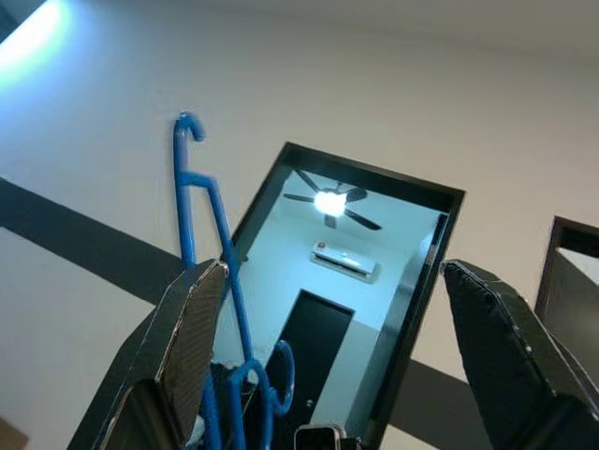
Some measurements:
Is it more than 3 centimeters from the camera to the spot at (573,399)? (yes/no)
Yes.
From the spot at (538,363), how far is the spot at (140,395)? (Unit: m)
~0.071 meters
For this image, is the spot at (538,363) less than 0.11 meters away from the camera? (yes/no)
Yes.
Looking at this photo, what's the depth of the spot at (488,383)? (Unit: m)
0.084 meters.
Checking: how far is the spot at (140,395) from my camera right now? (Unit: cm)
Roughly 6.6 centimeters.
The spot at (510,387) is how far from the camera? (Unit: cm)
About 7.5 centimeters.
